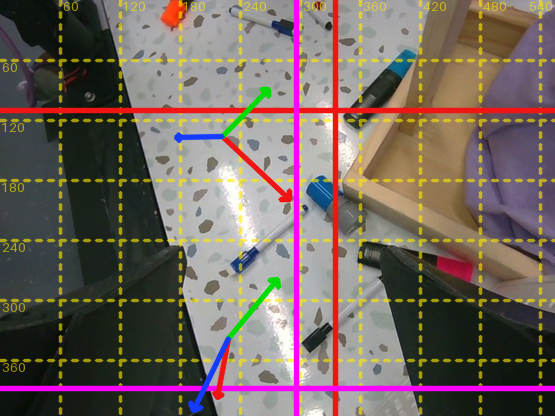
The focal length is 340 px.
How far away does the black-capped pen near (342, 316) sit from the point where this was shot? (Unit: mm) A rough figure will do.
338
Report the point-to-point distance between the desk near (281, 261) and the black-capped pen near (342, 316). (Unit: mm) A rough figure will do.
86
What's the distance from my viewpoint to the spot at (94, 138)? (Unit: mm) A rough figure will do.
460
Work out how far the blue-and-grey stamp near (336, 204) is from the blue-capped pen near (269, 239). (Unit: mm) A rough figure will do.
84
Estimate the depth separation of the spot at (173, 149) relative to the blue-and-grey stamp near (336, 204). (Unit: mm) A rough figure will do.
90
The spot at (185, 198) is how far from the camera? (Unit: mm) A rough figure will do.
414
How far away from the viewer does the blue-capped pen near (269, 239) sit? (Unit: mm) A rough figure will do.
373
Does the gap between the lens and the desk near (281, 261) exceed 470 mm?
No.
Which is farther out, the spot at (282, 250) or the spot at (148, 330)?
spot at (282, 250)
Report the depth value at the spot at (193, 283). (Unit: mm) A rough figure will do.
385
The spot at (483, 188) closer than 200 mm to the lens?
No.
